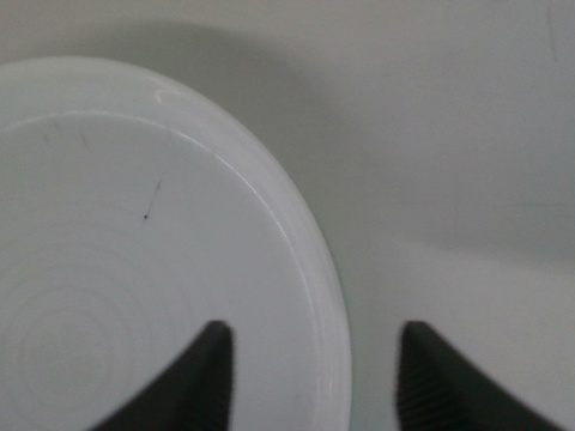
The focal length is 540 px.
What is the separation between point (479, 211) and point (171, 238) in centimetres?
9.8

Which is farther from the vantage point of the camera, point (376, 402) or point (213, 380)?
point (376, 402)

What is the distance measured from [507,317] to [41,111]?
16.6cm

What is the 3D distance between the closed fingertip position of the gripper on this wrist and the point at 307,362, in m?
0.052

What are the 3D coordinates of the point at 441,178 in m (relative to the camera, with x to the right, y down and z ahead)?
(0.048, -0.011, 0.169)

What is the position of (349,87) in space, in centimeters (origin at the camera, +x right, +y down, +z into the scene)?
(2.0, -4.1, 17.6)

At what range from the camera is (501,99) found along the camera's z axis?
0.549ft

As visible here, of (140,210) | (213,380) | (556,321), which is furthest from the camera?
(140,210)

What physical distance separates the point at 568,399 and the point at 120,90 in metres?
0.166

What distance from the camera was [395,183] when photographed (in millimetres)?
172

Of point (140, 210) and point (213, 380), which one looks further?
point (140, 210)

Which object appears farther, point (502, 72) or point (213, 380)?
point (502, 72)

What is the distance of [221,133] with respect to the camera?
0.177 meters

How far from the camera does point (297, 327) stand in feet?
0.555

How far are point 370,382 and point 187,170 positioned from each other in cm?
9.0

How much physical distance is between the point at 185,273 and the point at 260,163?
0.143 feet

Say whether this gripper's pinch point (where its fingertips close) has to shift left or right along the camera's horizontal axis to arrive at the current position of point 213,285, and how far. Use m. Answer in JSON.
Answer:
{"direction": "left", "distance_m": 0.030}

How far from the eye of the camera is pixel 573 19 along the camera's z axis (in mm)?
167

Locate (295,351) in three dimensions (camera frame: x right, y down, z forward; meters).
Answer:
(0.002, 0.042, 0.169)

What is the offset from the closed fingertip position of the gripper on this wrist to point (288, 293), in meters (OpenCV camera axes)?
(-0.006, -0.007, 0.052)

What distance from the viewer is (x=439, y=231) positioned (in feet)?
0.552

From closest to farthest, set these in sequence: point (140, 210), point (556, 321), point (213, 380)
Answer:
point (213, 380) → point (556, 321) → point (140, 210)

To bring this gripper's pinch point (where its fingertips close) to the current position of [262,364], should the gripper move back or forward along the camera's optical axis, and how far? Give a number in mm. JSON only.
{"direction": "forward", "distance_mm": 52}

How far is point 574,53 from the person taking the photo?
0.542 feet

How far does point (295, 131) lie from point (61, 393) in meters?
0.116

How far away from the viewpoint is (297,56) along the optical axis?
18.0cm

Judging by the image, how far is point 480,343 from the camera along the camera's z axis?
0.163 meters
